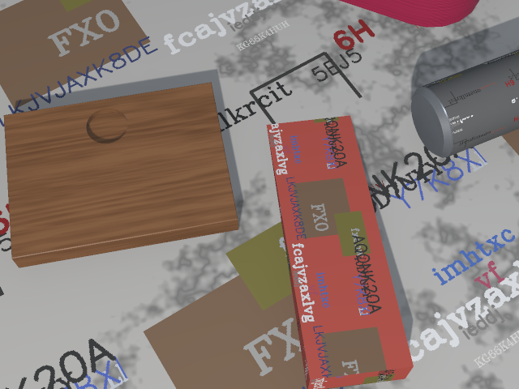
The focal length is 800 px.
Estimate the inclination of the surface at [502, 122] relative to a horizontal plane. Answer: 67°
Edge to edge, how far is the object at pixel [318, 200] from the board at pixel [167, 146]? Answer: 3.0 cm
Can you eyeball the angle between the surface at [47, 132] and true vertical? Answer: 90°
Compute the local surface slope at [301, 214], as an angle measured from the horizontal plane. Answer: 9°
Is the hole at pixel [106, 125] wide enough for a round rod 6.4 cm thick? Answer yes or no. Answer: no
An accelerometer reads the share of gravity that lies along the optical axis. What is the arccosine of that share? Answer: 26°
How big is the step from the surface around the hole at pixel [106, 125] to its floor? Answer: 0.5 cm
